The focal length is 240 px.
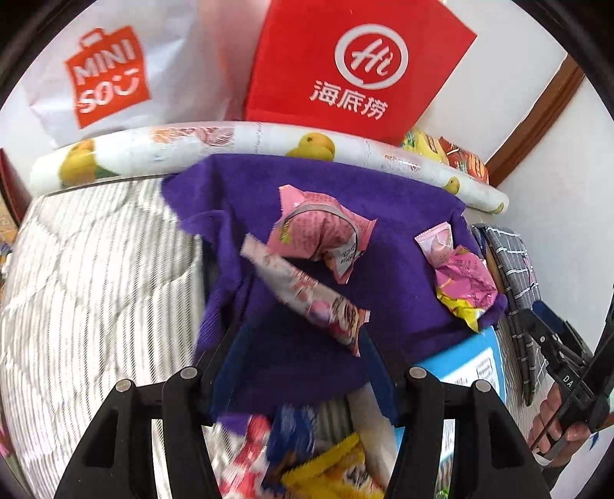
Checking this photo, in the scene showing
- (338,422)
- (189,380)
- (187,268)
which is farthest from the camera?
(187,268)

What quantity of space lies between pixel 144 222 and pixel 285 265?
0.145 m

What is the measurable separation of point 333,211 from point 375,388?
5.04 inches

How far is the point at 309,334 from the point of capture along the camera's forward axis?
6.85 inches

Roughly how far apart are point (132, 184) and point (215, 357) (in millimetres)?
217

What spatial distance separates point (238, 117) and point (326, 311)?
262 mm

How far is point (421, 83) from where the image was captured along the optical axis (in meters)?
0.196

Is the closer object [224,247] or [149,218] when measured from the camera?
[224,247]

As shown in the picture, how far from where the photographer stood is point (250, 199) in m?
0.211

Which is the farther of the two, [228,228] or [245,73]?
[245,73]

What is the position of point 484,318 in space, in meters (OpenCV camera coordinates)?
(0.213, 0.061, 0.210)

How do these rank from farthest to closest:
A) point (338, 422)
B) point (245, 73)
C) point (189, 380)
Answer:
point (245, 73) → point (338, 422) → point (189, 380)

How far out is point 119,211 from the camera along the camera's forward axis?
17.3 centimetres

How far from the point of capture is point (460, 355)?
0.473ft

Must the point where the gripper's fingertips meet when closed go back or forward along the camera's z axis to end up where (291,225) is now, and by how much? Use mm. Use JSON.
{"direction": "forward", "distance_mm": 39}

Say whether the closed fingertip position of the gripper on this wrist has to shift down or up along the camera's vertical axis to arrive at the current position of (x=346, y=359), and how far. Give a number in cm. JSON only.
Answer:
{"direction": "down", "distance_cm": 3.8}

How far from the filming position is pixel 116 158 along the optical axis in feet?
0.496

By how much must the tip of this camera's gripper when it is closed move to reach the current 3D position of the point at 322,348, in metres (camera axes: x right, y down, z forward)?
(0.016, 0.028, 0.041)

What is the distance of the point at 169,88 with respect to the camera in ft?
0.467

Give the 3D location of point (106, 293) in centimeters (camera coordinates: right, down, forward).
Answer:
(-15.8, 2.2, 14.1)

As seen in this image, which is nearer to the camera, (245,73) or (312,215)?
(312,215)

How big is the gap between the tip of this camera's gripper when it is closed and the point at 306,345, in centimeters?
4.7

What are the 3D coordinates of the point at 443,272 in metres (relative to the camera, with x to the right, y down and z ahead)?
(0.137, 0.006, 0.200)

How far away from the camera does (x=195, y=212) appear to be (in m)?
0.160

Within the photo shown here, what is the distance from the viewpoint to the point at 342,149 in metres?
0.228

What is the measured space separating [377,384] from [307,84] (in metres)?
0.273
